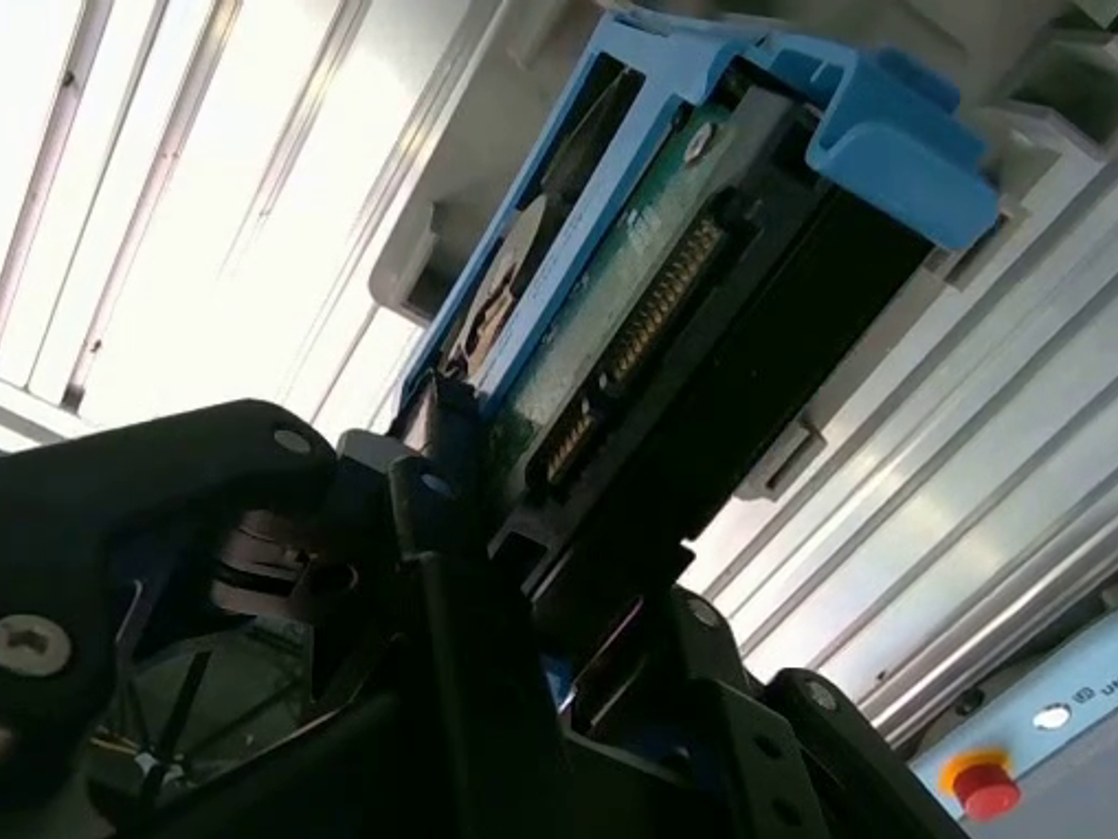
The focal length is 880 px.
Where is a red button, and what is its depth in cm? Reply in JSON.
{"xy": [987, 791], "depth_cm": 44.3}
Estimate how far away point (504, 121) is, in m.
0.324
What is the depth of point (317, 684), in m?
0.105
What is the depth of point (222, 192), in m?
0.348
